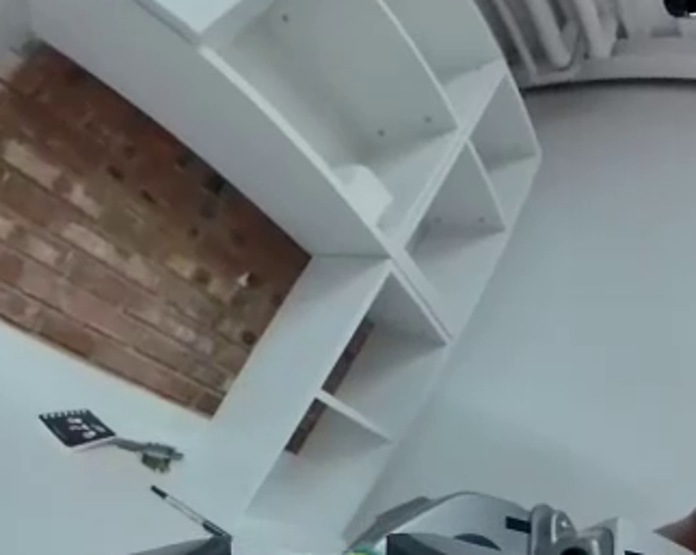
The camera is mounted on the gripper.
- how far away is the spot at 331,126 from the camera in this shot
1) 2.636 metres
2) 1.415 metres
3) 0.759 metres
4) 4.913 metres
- 3
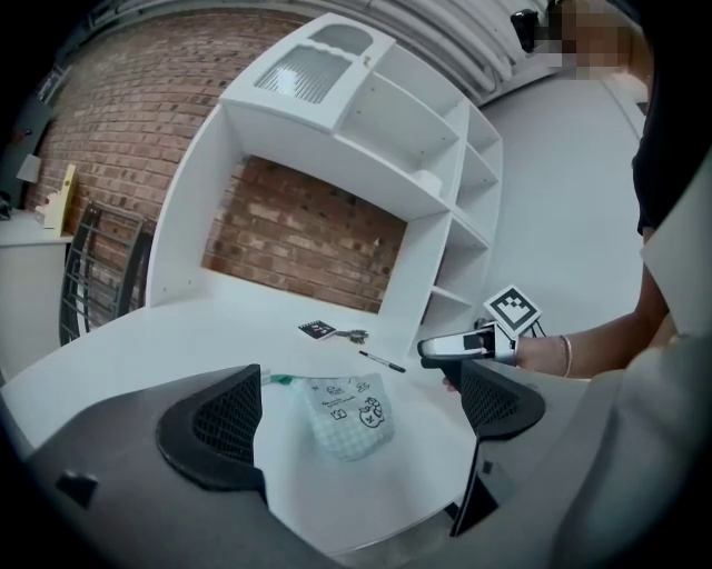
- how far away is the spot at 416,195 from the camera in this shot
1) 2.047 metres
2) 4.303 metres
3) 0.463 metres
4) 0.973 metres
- 3
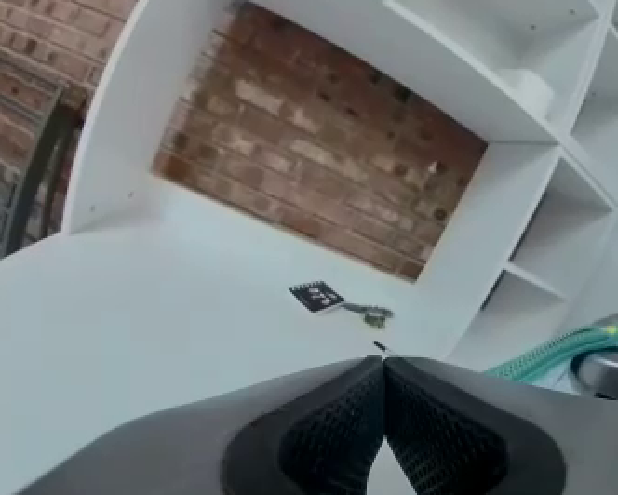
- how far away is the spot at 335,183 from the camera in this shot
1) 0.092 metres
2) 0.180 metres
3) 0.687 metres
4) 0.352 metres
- 3
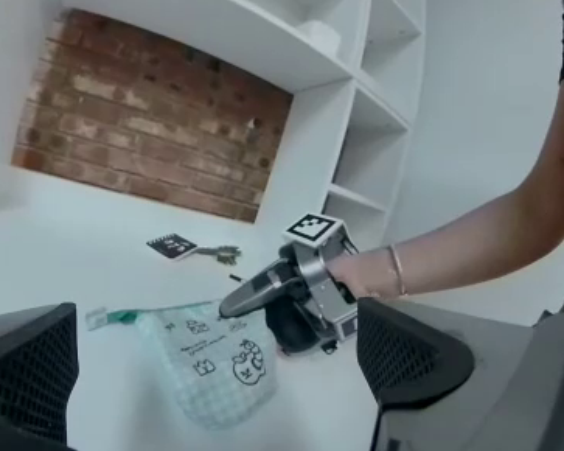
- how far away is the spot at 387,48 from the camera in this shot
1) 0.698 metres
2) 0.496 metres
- 1
